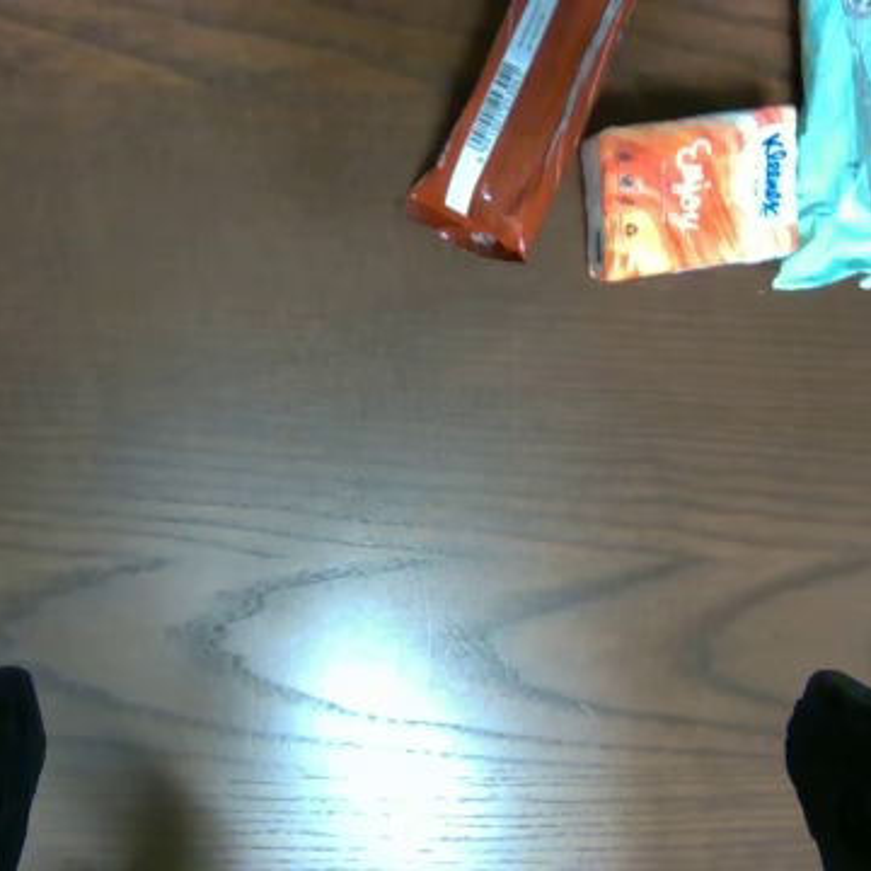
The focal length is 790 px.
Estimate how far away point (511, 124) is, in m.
0.275
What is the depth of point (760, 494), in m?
0.331
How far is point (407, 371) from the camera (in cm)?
31.2
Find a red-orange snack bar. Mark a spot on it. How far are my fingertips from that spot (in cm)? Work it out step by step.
Where the fingertips would meet: at (406, 715), depth ≈ 9.5 cm
Red-orange snack bar: at (485, 192), depth ≈ 28.3 cm
Forward = object depth - fingertip depth = 28.3 - 9.5 = 18.8 cm
Right of the fingertips ≈ 2.7 cm
Down from the fingertips ≈ -12.2 cm
Total distance = √(forward² + right² + down²) = √(18.8² + 2.7² + (-12.2)²) = 22.6 cm
